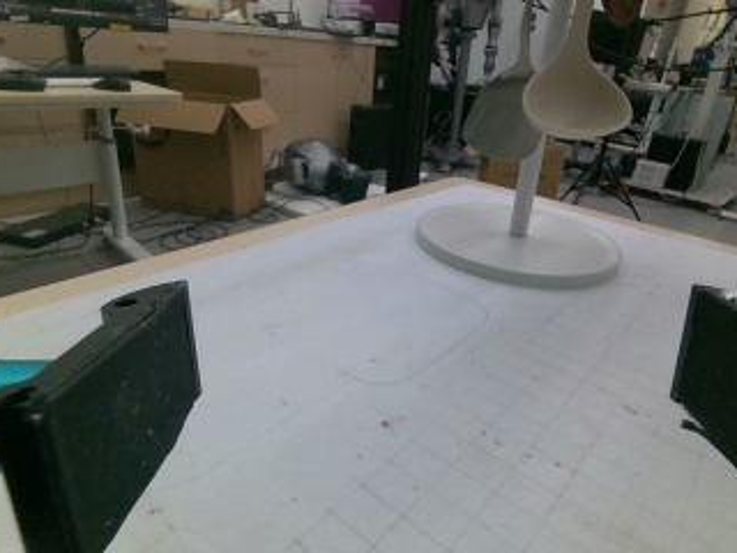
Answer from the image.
Of point (309, 84) and the stand at (517, 243), the more remote from the camera is point (309, 84).
Point (646, 342) appears at a camera distance of 0.359 m.
From the viewpoint of this photo, point (694, 139) is 3.173 m away.
Of point (599, 263) and point (3, 256), the camera is closer to point (599, 263).
